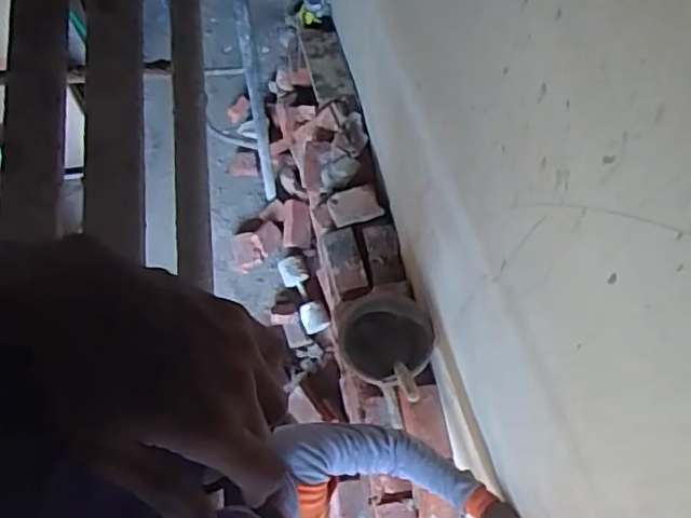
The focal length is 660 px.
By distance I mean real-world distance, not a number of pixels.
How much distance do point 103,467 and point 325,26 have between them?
2.410 meters

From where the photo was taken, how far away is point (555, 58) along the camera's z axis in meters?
0.772

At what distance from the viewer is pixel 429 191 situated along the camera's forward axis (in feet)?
4.897

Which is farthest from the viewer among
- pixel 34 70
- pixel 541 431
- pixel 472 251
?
pixel 472 251

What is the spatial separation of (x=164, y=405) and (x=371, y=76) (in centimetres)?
192.4

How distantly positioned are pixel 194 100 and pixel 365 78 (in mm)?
1387

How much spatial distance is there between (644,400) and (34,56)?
0.811 metres

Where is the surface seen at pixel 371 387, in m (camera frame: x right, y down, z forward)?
(0.073, 0.355, 1.811)

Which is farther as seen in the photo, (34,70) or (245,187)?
(245,187)

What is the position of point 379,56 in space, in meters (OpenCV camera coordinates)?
(0.101, -0.604, 1.965)

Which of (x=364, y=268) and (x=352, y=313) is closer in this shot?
(x=352, y=313)

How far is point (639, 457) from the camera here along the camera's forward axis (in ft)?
2.441

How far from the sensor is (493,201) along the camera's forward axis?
1068mm

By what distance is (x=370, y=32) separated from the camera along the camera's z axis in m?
1.943

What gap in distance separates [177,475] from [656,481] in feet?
1.990

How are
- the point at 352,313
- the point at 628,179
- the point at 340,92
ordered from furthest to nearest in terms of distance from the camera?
the point at 340,92 > the point at 352,313 > the point at 628,179

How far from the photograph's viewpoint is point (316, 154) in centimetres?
220.8

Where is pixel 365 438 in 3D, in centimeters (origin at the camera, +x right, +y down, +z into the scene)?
(4.1, 37.0, 135.5)

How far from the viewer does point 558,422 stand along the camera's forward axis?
3.128 feet

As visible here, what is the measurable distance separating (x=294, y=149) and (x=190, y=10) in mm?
1732

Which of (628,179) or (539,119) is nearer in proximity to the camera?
(628,179)

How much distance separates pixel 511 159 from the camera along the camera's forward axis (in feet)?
3.229

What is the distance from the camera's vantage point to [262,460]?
306 millimetres
